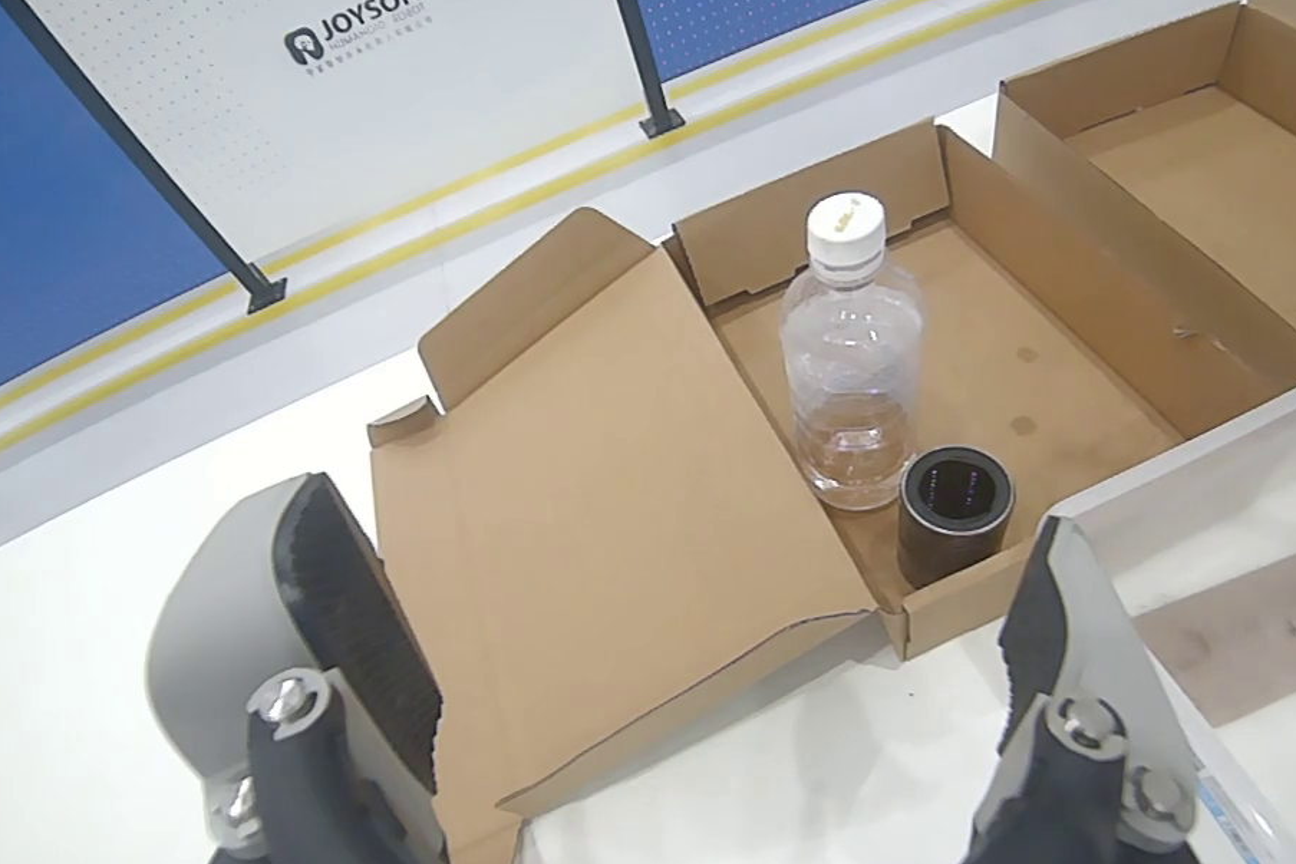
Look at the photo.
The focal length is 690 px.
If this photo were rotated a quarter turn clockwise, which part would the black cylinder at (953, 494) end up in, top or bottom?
bottom

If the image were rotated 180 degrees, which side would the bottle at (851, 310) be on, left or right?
left

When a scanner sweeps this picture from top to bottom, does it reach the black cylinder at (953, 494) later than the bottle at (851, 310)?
yes

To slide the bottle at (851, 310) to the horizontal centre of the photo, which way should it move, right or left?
left

